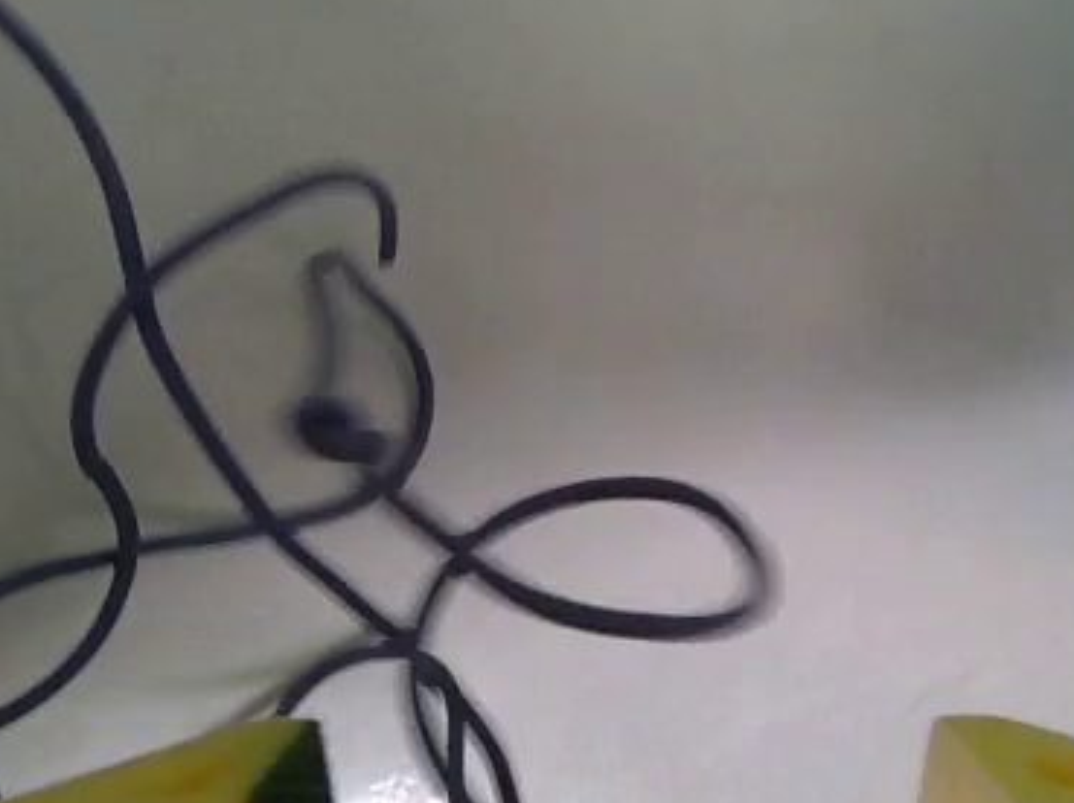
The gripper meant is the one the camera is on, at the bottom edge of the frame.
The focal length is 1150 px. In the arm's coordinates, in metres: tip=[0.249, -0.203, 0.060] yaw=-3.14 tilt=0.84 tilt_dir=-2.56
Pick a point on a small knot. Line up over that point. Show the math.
Small knot: at (333, 429)
Spot straight below the gripper: (341, 654)
Offset right in the picture ≈ -0.001 m
Offset up in the picture ≈ 0.025 m
Picture right, in the arm's axes = (cos(yaw), sin(yaw)) = (cos(-3.14), sin(-3.14)) = (-1.000, -0.002)
Picture up, in the arm's axes = (-sin(yaw), cos(yaw)) = (0.002, -1.000)
Move = offset right * picture right + offset up * picture up = -0.001 * (-1.000, -0.002) + 0.025 * (0.002, -1.000) = (0.001, -0.025) m
Target = tip + move = (0.249, -0.203) + (0.001, -0.025) = (0.250, -0.228) m
Length of the move = sqrt(0.001^2 + (-0.025)^2) = 0.025 m
Lined up before the move (within 0.02 m)? 0.025 >= 0.02, so no
